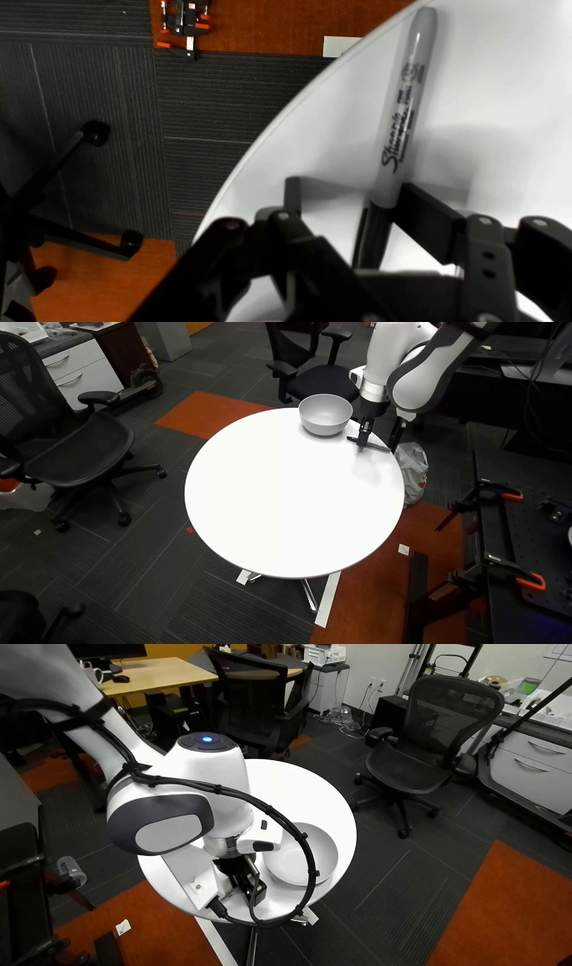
The pen at pixel (404,111) — depth, in cm? Leave out the unit. -> 15.1
Range to the surface at (227,227), in cm? Leave out the unit. -> 11.5
Let me know the depth of the surface at (449,262). (in cm) Leave out the unit. -> 9.1
